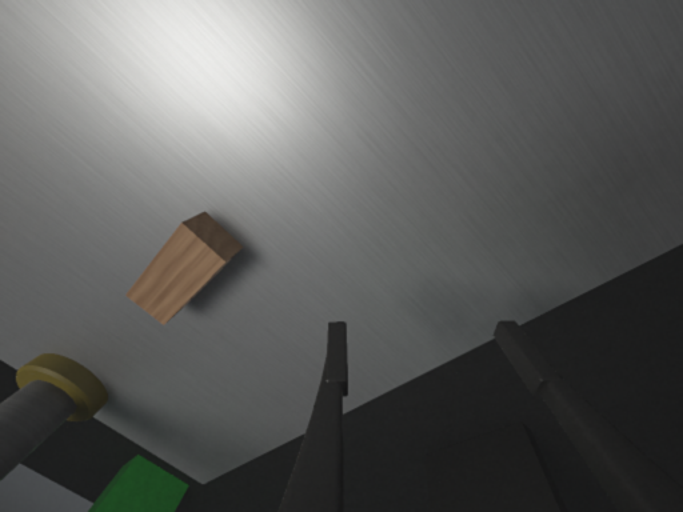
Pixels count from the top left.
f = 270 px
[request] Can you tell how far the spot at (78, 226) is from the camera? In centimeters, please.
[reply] Approx. 21.1 centimeters.
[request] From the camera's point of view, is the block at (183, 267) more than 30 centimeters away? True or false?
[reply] False.
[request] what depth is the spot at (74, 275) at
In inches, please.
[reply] Approx. 9.3 inches.
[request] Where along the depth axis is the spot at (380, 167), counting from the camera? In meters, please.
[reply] Approx. 0.155 meters.
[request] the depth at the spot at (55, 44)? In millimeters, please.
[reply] Approx. 155 millimeters.
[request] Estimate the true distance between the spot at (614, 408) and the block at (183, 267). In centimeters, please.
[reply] Approx. 181.5 centimeters.
